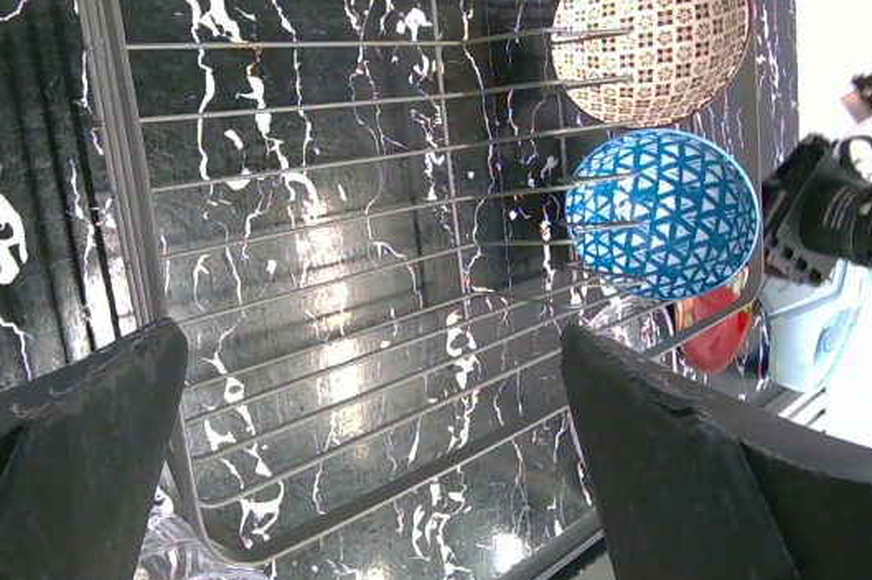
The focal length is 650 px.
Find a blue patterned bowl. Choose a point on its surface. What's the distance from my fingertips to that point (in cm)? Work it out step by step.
Where the fingertips would meet: at (376, 336), depth: about 14.9 cm
Blue patterned bowl: at (688, 193), depth: about 39.6 cm
Ahead = object depth - fingertip depth = 39.6 - 14.9 = 24.7 cm
Right of the fingertips: about 19.0 cm
Down from the fingertips: about -5.6 cm
Total distance = sqrt(ahead^2 + right^2 + down^2) = sqrt(24.7^2 + 19.0^2 + (-5.6)^2) = 31.7 cm
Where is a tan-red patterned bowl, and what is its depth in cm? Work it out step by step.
Position in the image: (681, 0)
Opposite edges: (562, 29), (750, 29)
Span in pixels = 750 - 562 = 188 px
Actual span: about 10.8 cm
Distance = focal length * actual span / span in pixels = 650 * 10.8 / 188 = 37.3 cm
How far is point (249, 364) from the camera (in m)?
0.334
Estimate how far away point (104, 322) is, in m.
0.289
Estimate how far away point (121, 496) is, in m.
0.112
